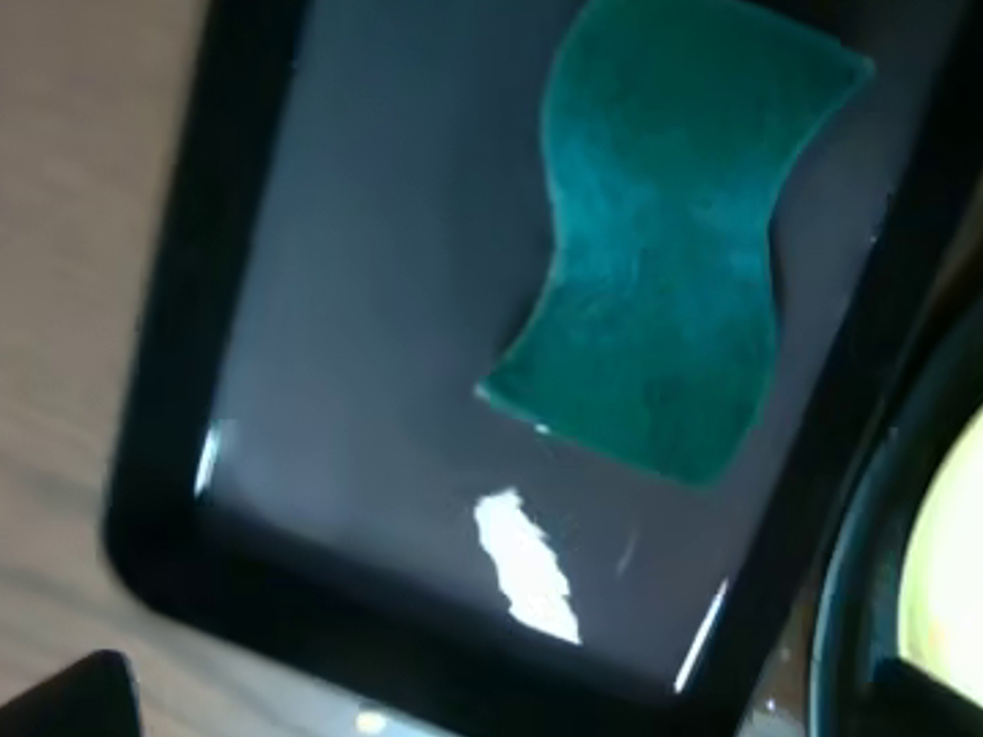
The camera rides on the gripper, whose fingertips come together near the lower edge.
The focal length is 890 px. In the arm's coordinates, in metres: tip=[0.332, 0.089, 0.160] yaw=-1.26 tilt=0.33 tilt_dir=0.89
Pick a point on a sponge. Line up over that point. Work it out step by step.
Sponge: pixel (699, 86)
Spot straight below the gripper: (592, 419)
Gap right in the picture ≈ 0.023 m
Gap up in the picture ≈ 0.082 m
Picture right, in the arm's axes = (cos(yaw), sin(yaw)) = (cos(-1.26), sin(-1.26)) = (0.306, -0.952)
Picture up, in the arm's axes = (-sin(yaw), cos(yaw)) = (0.952, 0.306)
Move = gap right × picture right + gap up × picture up = 0.023 × (0.306, -0.952) + 0.082 × (0.952, 0.306) = (0.085, 0.003) m
Goal = tip + move = (0.332, 0.089) + (0.085, 0.003) = (0.417, 0.092) m
Length of the move = √(0.085² + 0.003²) = 0.085 m
Already lined up (within 0.02 m)? 0.085 ≥ 0.02, so no
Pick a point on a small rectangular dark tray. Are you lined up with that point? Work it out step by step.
Small rectangular dark tray: pixel (316, 453)
Spot straight below the gripper: (592, 419)
Gap right in the picture ≈ -0.089 m
Gap up in the picture ≈ -0.022 m
Picture right, in the arm's axes = (cos(yaw), sin(yaw)) = (cos(-1.26), sin(-1.26)) = (0.306, -0.952)
Picture up, in the arm's axes = (-sin(yaw), cos(yaw)) = (0.952, 0.306)
Move = gap right × picture right + gap up × picture up = -0.089 × (0.306, -0.952) + (-0.022) × (0.952, 0.306) = (-0.048, 0.078) m
Goal = tip + move = (0.332, 0.089) + (-0.048, 0.078) = (0.284, 0.167) m
Length of the move = √((-0.048)² + 0.078²) = 0.092 m
Lined up (within 0.02 m)? 0.092 ≥ 0.02, so no
